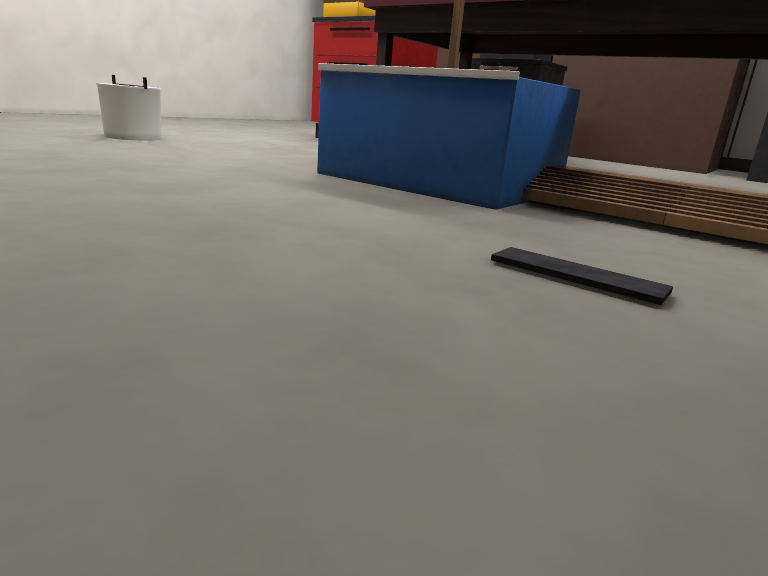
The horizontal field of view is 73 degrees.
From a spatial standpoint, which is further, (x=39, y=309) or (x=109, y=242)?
(x=109, y=242)

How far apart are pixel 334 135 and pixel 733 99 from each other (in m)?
3.33

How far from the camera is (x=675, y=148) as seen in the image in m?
3.82

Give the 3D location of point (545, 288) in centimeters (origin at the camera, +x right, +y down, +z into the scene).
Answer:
(31.5, 0.1, 101.7)

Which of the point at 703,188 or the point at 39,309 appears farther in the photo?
the point at 703,188

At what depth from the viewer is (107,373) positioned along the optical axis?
0.60m

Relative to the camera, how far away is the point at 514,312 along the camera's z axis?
0.88 m

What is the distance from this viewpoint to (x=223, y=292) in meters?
0.86

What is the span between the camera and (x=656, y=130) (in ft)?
12.69

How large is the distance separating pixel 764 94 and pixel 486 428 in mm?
4867

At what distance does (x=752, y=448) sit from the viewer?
562 mm

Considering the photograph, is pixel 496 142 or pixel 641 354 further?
pixel 496 142

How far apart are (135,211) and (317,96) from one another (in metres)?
2.82

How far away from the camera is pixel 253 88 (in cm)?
558.2

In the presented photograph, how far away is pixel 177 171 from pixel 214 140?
4.361ft

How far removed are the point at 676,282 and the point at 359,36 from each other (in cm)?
304.5

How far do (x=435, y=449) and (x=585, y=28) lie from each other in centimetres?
215.7

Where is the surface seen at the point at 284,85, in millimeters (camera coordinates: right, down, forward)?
(-1126, -2291, 5895)

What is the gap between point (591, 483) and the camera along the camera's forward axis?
1.598 feet

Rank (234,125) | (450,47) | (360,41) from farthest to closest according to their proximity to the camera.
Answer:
(234,125), (360,41), (450,47)

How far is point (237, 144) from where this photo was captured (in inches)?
121.82

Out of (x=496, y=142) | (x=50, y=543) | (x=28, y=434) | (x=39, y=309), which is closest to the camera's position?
(x=50, y=543)

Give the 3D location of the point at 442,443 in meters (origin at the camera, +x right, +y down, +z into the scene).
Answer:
(0.059, 0.157, 0.526)
